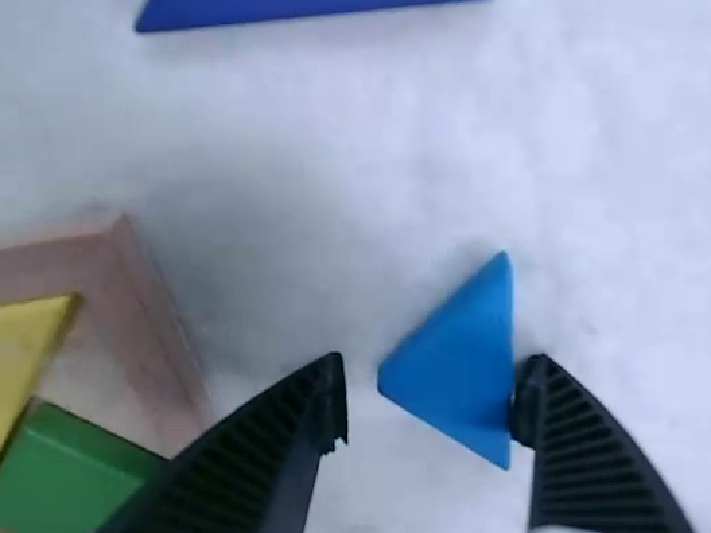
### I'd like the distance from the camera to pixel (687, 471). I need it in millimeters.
133 millimeters

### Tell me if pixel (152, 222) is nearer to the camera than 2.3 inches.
no

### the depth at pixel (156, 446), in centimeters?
13.1 centimeters

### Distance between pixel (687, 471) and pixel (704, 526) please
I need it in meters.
0.022 meters

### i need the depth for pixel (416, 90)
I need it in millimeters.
92 millimeters

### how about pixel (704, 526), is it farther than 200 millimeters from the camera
no

